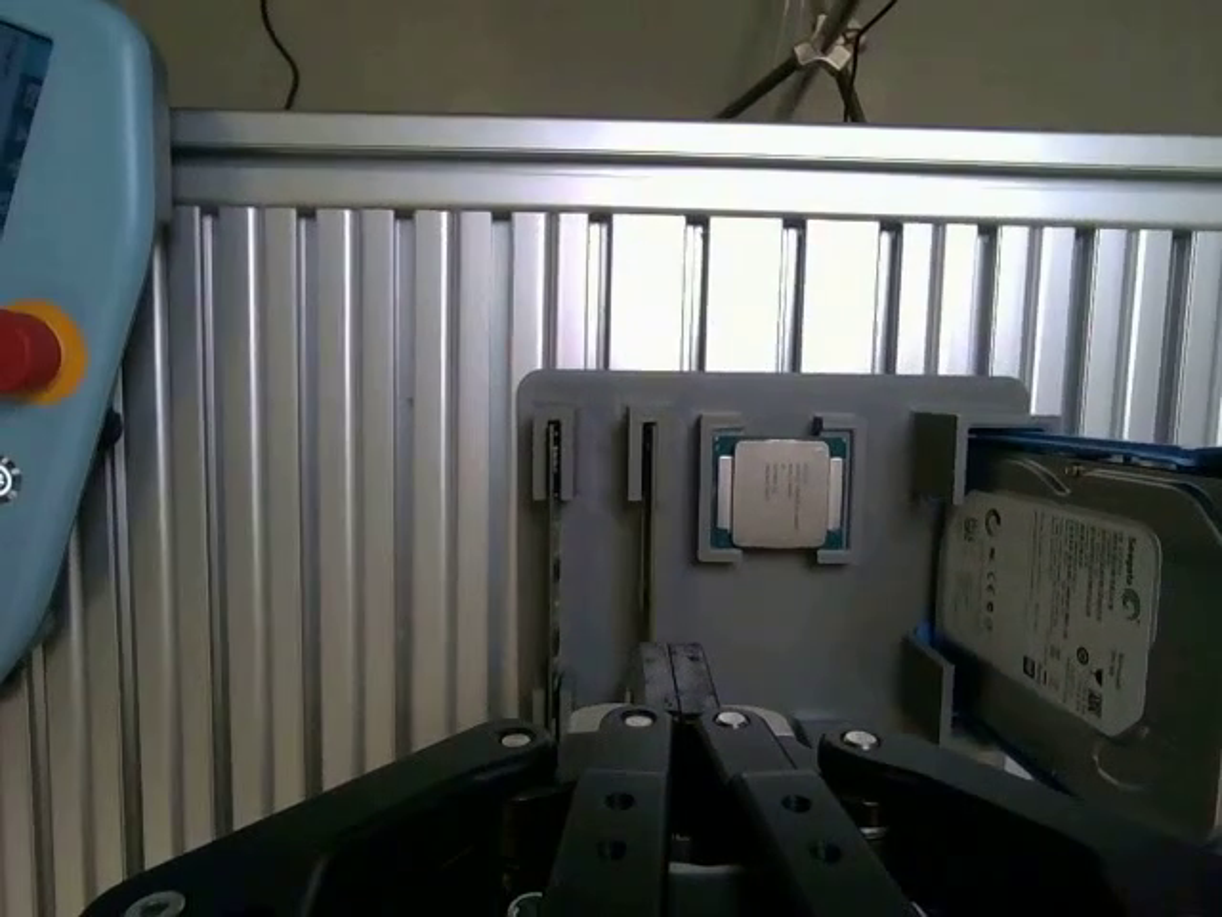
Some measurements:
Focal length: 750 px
Input: How broad is the processor chip @ (x=778, y=495) (inches)?
Output: 1.5 inches.
